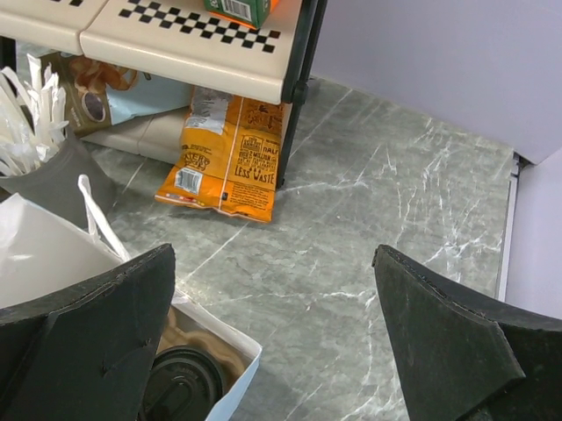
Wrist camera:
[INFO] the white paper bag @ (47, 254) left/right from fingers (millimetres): 204 left
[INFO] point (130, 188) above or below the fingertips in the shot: above
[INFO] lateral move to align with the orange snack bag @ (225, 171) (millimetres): 89 left
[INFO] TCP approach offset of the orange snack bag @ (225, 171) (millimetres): 287
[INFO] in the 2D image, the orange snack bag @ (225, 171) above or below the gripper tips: above
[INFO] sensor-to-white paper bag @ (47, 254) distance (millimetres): 298
